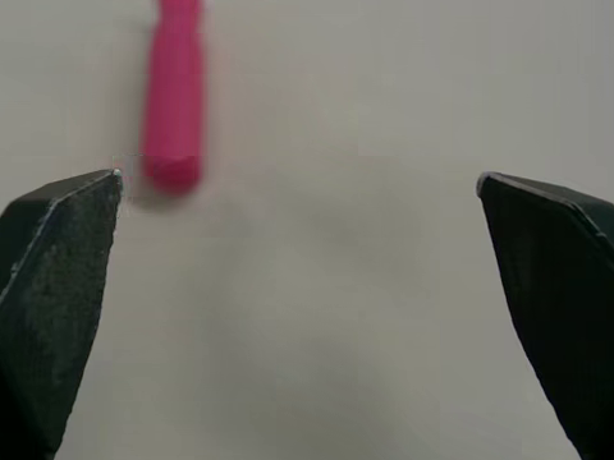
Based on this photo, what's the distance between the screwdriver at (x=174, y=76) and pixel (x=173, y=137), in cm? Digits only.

3.1

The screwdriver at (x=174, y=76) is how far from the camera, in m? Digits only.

0.189

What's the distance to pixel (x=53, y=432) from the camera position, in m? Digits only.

0.066

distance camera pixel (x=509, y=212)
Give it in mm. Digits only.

90

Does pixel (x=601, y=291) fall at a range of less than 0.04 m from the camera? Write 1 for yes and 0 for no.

0

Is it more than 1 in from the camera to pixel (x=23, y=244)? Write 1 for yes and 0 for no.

1

